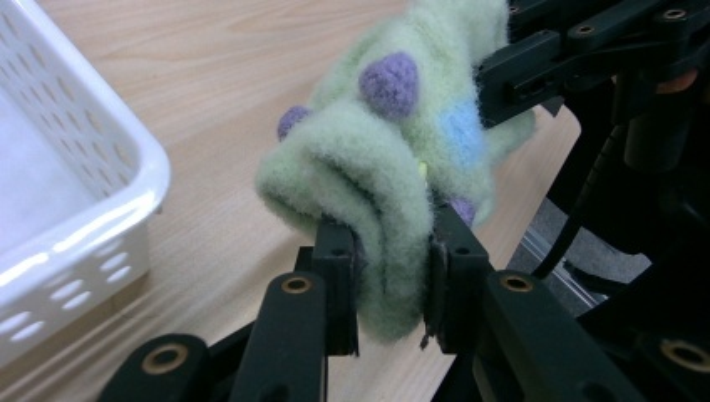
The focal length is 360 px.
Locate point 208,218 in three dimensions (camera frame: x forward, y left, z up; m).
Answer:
(0.184, 0.074, -0.009)

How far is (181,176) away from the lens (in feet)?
0.621

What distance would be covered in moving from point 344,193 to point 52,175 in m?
0.157

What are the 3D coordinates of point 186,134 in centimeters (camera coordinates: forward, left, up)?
(20.3, 9.4, 3.7)

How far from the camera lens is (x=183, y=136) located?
20.1cm

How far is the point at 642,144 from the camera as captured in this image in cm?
18.5

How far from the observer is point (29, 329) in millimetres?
117

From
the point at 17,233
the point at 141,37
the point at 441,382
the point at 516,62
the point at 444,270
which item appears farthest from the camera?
the point at 141,37

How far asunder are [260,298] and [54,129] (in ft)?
0.372

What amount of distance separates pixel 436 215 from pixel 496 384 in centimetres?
3.8

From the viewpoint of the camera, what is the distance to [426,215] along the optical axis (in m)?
0.083

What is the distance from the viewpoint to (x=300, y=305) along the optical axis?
6.3 cm

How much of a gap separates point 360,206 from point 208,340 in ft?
0.374

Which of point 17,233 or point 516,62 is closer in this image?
point 516,62

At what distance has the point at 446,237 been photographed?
3.09 inches

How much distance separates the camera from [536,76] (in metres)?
0.128

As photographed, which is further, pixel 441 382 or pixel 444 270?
pixel 441 382

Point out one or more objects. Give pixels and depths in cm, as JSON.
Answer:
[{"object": "sock", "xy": [394, 243], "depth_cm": 8.4}]
